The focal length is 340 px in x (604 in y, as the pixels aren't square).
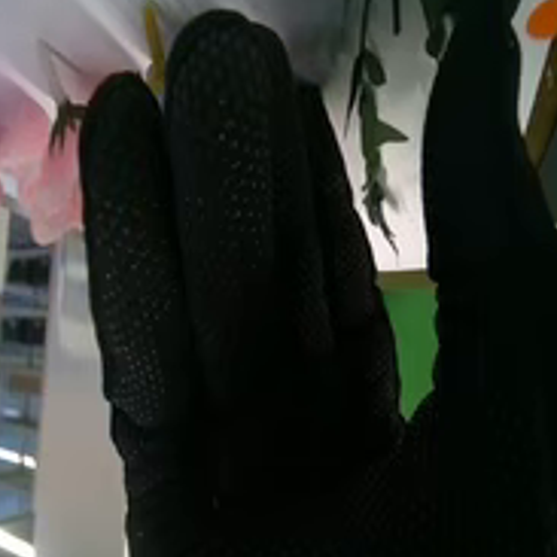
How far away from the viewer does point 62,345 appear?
2.985 metres

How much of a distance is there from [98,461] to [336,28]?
3.212 meters

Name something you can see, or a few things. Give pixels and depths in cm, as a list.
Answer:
- leafy green sprig [375, 129]: 14.0 cm

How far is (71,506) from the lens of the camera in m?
2.861

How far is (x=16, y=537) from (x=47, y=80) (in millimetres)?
4572

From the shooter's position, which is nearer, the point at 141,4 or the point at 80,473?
the point at 141,4

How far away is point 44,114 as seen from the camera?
0.156 metres

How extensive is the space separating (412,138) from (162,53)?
0.322ft

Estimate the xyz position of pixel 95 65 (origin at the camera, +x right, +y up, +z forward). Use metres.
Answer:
(-0.066, 0.044, 0.129)

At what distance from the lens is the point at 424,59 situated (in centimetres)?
10.9

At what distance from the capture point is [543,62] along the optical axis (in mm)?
105

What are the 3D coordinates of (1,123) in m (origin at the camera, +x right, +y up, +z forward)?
(-0.126, 0.040, 0.163)

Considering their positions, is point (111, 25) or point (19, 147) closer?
point (111, 25)

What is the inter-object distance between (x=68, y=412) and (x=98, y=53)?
3.376 meters

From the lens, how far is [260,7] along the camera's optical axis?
0.334ft

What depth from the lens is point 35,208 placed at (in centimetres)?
12.7

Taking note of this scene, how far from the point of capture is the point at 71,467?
2.898 m

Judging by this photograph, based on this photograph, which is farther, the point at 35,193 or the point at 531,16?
the point at 35,193
